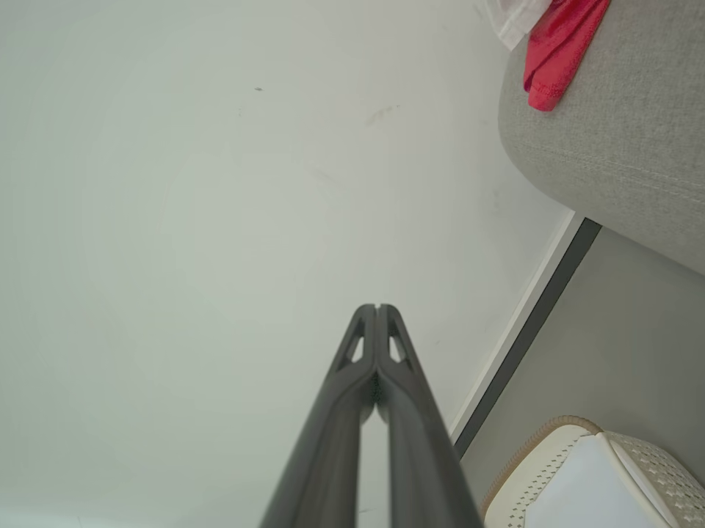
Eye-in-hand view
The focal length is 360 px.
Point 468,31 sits 19 inches from the camera.
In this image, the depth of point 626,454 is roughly 13 inches.
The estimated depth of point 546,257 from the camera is 25 inches.
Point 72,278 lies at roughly 23 inches from the camera.
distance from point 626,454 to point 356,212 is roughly 19 inches
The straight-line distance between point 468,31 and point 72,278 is 28 inches.
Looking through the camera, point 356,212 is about 23 inches away.
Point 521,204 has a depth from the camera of 23 inches.
